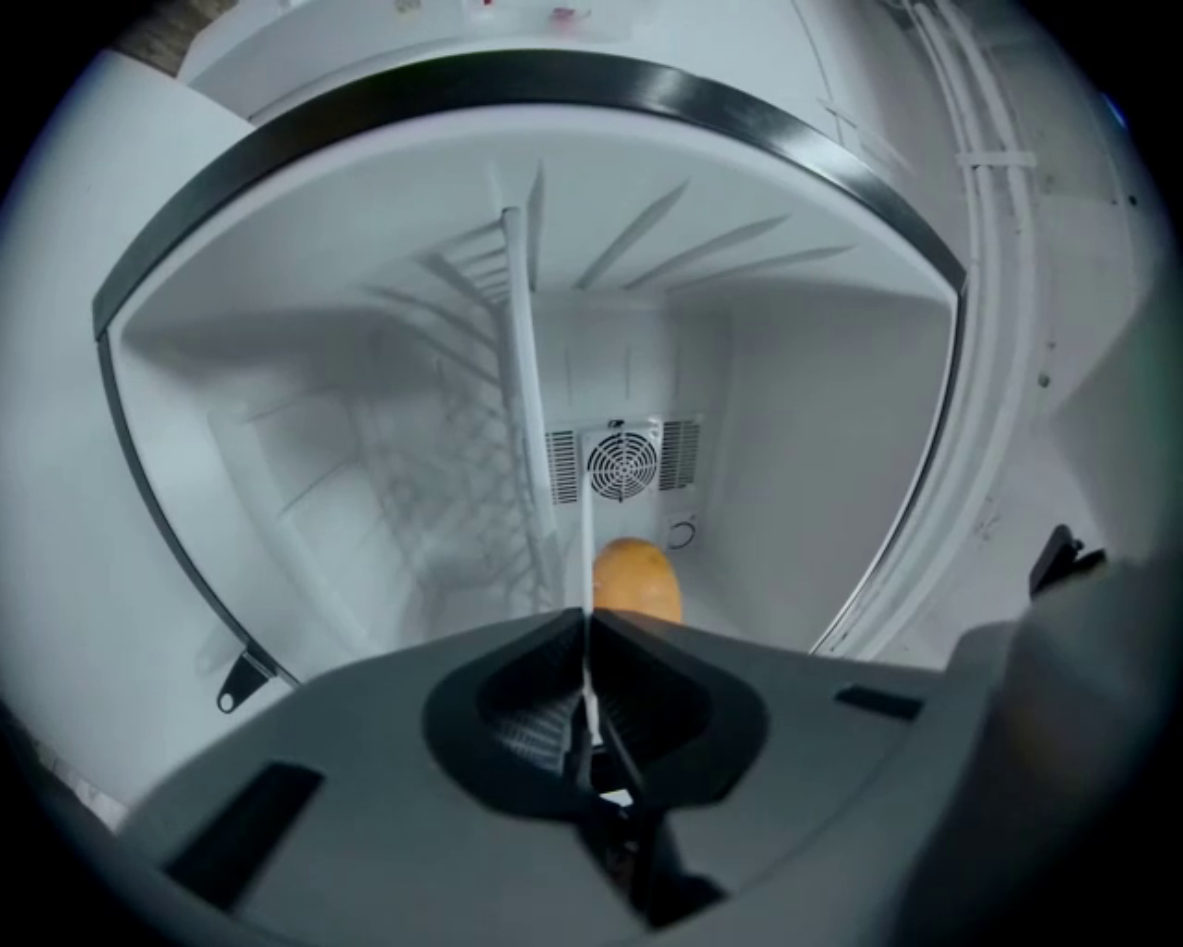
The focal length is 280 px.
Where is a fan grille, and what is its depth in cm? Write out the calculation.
Pixel: (621, 465)
Edge pixels: (588, 467), (657, 467)
Size in pixels = 657 - 588 = 69 px
Actual size ≈ 7.7 cm
Depth = focal length · actual size / size in pixels = 280 · 7.7 / 69 = 31.2 cm
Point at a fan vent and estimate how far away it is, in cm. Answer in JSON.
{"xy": [679, 435], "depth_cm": 30.3}
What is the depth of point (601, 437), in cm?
28.2
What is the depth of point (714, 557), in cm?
35.5
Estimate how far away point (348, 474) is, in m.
0.190
